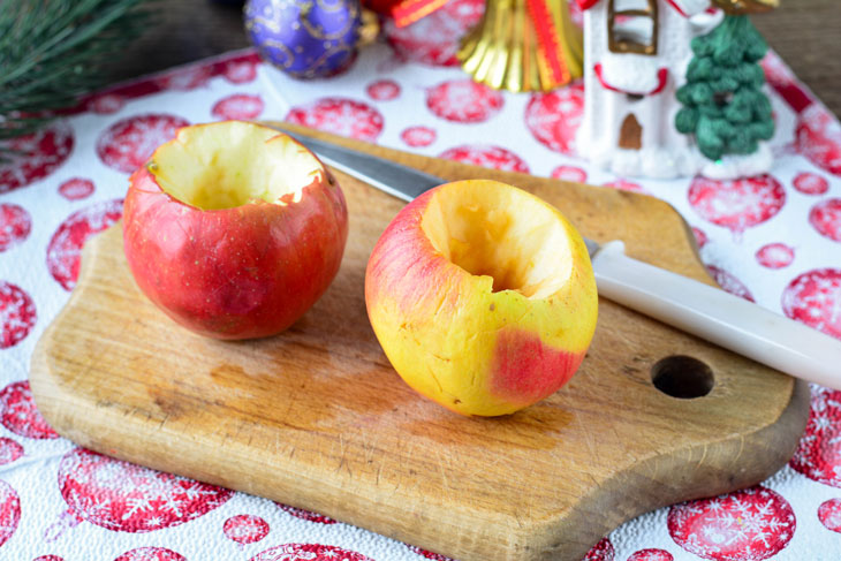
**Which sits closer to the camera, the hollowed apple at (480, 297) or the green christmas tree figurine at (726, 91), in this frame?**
the hollowed apple

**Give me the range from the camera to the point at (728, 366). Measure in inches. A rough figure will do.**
About 19in from the camera.

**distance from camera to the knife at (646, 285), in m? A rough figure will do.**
It's roughly 0.50m from the lens.

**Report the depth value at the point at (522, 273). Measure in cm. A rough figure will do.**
The point at (522, 273) sits about 47cm away.

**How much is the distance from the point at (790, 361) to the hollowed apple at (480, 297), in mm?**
Around 111mm.

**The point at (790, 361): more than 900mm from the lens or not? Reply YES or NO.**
NO

